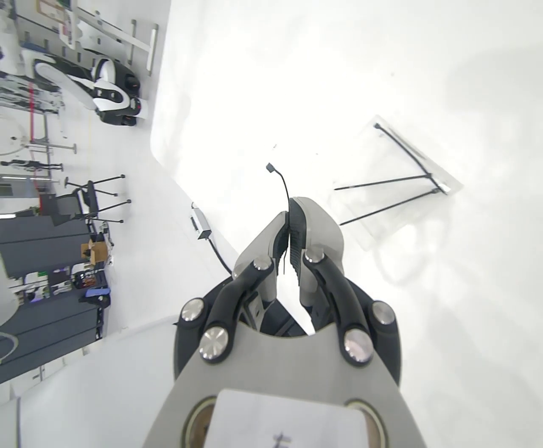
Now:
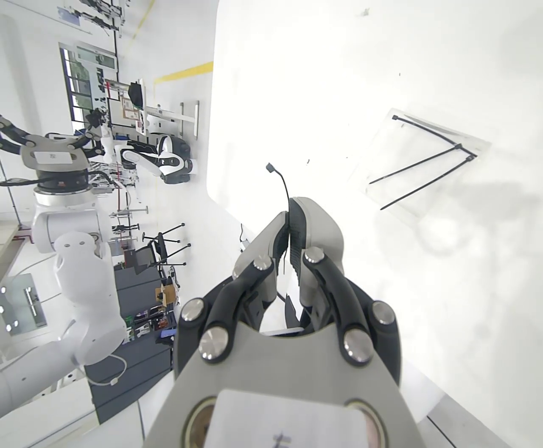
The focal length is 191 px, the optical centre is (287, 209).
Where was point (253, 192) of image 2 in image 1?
[207, 165]
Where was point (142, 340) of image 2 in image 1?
[60, 298]
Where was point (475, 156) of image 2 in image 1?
[441, 190]
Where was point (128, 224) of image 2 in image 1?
[46, 161]
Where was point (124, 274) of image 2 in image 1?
[37, 222]
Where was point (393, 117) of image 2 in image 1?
[376, 125]
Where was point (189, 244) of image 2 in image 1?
[129, 200]
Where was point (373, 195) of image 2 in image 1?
[335, 205]
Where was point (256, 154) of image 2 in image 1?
[216, 120]
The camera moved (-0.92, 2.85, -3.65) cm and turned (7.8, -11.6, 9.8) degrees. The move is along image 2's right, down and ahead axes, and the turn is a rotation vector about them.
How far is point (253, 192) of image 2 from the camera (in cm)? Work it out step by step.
Match in image 1: (207, 165)
Lens distortion: small
With the camera's turn undone = (207, 165) rotated by (-7.8, 11.6, -9.8) degrees = (247, 203)
Parallax in y = 203 − 192 = 11 px
Pixels from centre = 203 − 209 = -6 px
Depth = (focal length × move down − pixels from centre × move ahead) ÷ parallax = (191 × 2.85 − (-6) × (-3.65)) ÷ 11 = (544.35 − 21.9) ÷ 11 = 522.45 ÷ 11 = 47.5 cm
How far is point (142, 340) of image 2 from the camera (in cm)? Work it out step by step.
Match in image 1: (60, 298)
Lens distortion: small
With the camera's turn undone = (60, 298) rotated by (-7.8, 11.6, -9.8) degrees = (140, 343)
Parallax in y = 343 − 340 = 3 px, too small to triangulate
Depth by eye ≈ 384.1 cm
